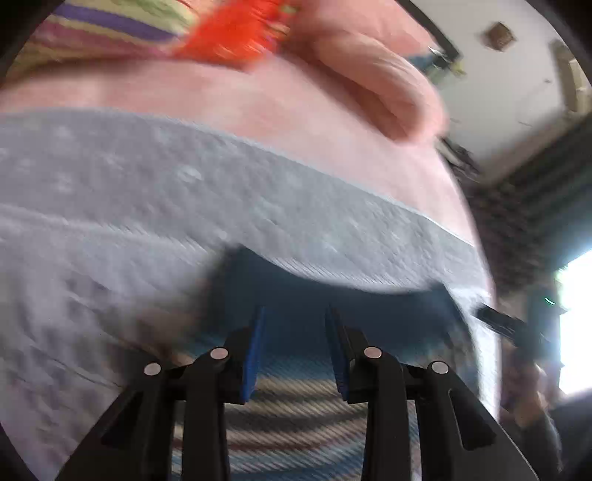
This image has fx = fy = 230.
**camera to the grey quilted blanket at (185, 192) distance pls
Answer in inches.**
7.1 in.

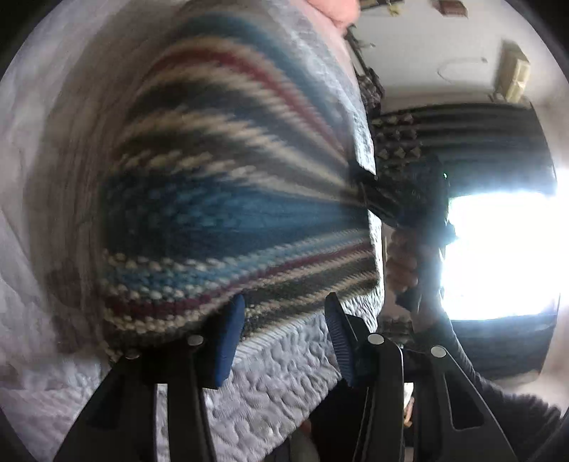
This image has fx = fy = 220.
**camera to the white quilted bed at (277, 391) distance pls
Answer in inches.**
6.1 in.

